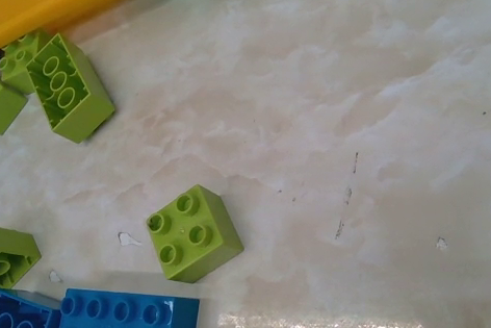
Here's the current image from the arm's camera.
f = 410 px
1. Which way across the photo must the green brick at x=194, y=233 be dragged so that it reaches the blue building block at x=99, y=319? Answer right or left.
left
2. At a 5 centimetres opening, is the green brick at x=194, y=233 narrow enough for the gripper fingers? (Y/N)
Y
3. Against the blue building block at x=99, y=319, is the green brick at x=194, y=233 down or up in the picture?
up
